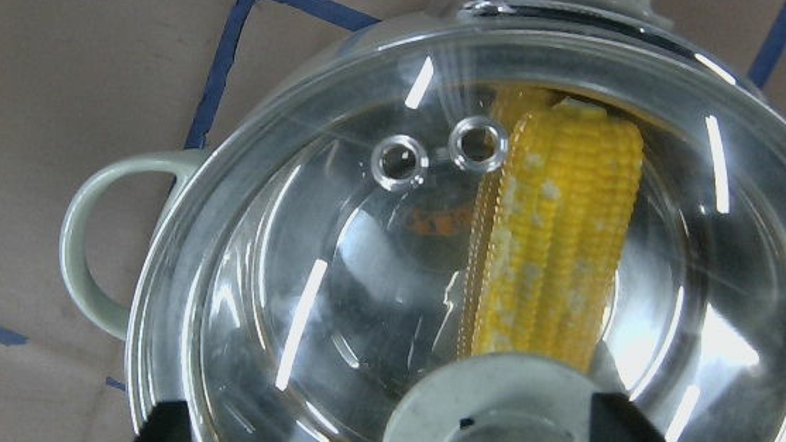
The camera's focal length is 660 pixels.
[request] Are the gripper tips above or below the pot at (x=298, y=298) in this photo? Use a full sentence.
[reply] The gripper tips appear below the pot at (x=298, y=298) in the photo.
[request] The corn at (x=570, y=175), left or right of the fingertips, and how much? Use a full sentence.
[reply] Taken left-right from the claw, the corn at (x=570, y=175) is located 0.070 m right.
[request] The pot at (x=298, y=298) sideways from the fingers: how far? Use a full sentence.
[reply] The left/right displacement of the pot at (x=298, y=298) relative to the tool tip is 0.030 m left.
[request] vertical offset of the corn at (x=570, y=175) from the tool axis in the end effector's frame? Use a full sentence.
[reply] On the wrist cam picture, the corn at (x=570, y=175) is away from where the fingers aim, vertically, by 0.049 m up.
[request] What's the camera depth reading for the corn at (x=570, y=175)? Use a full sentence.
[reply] Relative to the camera, the corn at (x=570, y=175) sits at a depth of 0.231 m.
